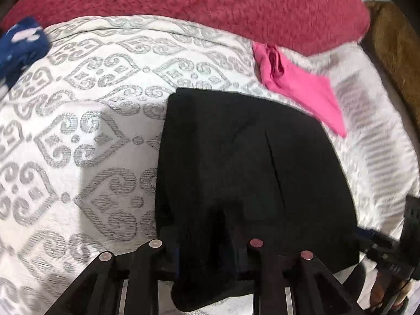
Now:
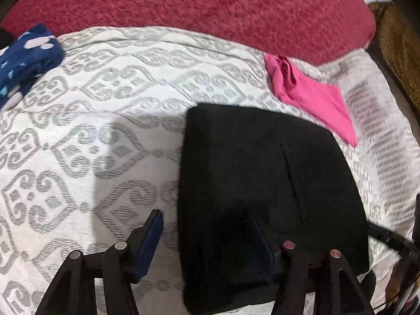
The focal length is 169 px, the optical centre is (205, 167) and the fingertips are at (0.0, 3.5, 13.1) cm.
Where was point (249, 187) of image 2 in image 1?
[231, 174]
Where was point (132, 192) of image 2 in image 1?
[111, 180]
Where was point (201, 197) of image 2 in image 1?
[180, 184]
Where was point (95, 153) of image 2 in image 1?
[76, 142]
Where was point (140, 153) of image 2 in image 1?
[120, 140]
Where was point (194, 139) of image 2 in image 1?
[173, 124]
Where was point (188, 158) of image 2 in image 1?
[167, 145]
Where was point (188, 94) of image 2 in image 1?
[171, 81]
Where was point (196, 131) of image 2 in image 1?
[175, 117]
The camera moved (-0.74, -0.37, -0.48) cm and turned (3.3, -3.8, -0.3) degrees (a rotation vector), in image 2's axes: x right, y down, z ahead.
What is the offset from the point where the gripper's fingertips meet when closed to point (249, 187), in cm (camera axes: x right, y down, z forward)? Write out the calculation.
Match in image 1: (231, 174)
Lens distortion: small
Corrected for the turn = (231, 174) rotated by (-3.3, 3.8, 0.3) degrees = (243, 184)
Disparity in x = 243 - 249 = -6 px, too small to triangulate
Estimated depth ≈ 15.0 cm
Right of the camera = (x - centre x) * depth / focal length = (249 - 205) * 15.0 / 169 = 3.9 cm
Down from the camera = (y - centre y) * depth / focal length = (187 - 167) * 15.0 / 169 = 1.8 cm
From the fingertips = (right, down, depth) - fingertips = (3.9, 1.8, 15.0) - (0.0, 3.5, 13.1) = (3.9, -1.7, 1.9) cm
Would the fingertips close on that exact spot? no
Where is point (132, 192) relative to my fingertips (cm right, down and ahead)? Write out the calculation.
Match in image 1: (111, 180)
Lens distortion: too large to triangulate
Estimated depth ≈ 13.8 cm
Right of the camera ≈ -6.5 cm
Down from the camera ≈ 2.2 cm
From the fingertips = (right, down, depth) - fingertips = (-6.5, 2.2, 13.8) - (0.0, 3.5, 13.1) = (-6.5, -1.3, 0.7) cm
Would the fingertips close on that exact spot? no
